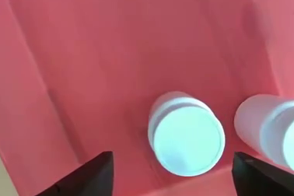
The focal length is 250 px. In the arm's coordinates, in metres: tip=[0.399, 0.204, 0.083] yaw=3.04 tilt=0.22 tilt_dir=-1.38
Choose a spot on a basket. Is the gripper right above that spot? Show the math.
Basket: pixel (39, 63)
Going straight down, the gripper lands at: (176, 148)
Gap right in the picture ≈ -0.102 m
Gap up in the picture ≈ 0.047 m
Picture right, in the arm's axes = (cos(yaw), sin(yaw)) = (cos(3.04), sin(3.04)) = (-0.995, 0.101)
Picture up, in the arm's axes = (-sin(yaw), cos(yaw)) = (-0.101, -0.995)
Move = gap right × picture right + gap up × picture up = -0.102 × (-0.995, 0.101) + 0.047 × (-0.101, -0.995) = (0.097, -0.057) m
Target = tip + move = (0.399, 0.204) + (0.097, -0.057) = (0.496, 0.147) m
Length of the move = √(0.097² + (-0.057)²) = 0.113 m
Lined up (within 0.02 m)? 0.113 ≥ 0.02, so no
